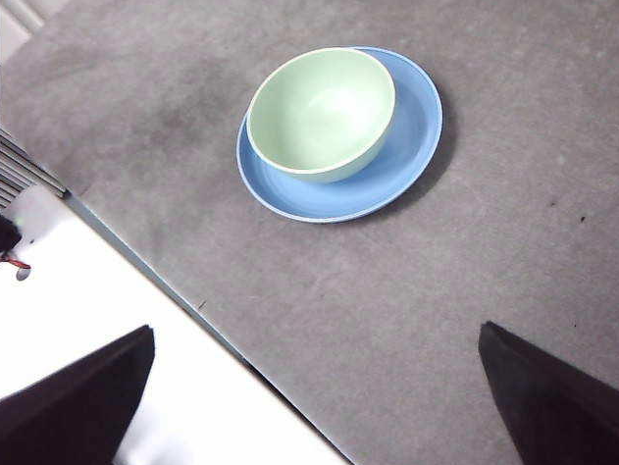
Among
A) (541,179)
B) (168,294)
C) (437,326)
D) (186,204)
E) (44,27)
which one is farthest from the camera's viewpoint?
(44,27)

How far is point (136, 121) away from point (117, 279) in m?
0.200

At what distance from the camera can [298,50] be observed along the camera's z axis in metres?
0.510

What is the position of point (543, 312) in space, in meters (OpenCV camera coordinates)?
(0.172, 0.059, 0.325)

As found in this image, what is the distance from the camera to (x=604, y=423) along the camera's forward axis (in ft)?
0.244

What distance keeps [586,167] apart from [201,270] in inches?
13.62

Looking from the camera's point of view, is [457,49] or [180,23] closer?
[457,49]

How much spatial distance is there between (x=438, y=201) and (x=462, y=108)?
0.334ft

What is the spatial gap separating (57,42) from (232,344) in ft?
1.791

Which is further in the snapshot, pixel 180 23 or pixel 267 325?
pixel 180 23

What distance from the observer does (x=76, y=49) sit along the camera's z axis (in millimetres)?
628

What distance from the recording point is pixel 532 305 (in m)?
0.328

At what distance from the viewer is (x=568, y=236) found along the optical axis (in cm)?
34.1

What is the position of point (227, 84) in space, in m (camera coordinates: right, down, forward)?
(-0.096, -0.172, 0.518)

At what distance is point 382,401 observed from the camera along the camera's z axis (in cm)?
33.1

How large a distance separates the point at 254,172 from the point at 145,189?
5.24 inches

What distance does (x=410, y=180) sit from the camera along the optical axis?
0.372m

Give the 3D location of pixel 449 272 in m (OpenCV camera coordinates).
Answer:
(0.113, 0.032, 0.355)

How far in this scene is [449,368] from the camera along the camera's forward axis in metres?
0.327

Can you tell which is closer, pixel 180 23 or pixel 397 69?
pixel 397 69

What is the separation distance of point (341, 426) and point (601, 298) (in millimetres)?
211

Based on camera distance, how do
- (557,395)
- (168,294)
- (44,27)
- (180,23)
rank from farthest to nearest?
(44,27) → (180,23) → (168,294) → (557,395)

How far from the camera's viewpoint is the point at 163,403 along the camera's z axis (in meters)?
0.377
